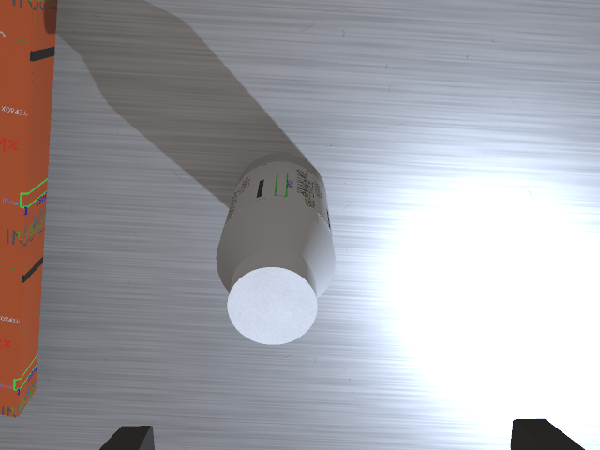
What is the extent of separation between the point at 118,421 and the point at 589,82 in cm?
32.0

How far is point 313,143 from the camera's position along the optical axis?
27.0 centimetres

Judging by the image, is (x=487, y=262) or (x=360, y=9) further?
(x=487, y=262)

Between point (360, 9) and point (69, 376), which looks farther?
point (69, 376)

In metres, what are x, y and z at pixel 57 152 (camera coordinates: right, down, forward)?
(-0.119, -0.036, 0.271)

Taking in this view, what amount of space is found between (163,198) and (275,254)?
0.115m

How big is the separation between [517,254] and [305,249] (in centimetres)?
15.1

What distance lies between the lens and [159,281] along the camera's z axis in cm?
29.9

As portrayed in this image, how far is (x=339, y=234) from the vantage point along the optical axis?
28.9 cm

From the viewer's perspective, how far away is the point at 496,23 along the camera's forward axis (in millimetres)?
248

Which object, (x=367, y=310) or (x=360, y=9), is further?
(x=367, y=310)

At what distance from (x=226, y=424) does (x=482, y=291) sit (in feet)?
0.568

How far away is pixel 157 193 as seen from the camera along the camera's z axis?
0.279 m

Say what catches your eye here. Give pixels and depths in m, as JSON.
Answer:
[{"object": "bottle", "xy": [277, 248], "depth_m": 0.191}]

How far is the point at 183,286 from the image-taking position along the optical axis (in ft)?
0.986

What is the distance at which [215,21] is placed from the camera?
0.247 meters

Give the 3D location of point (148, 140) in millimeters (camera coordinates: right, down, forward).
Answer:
(-74, -41, 269)

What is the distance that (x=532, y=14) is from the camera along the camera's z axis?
247 mm
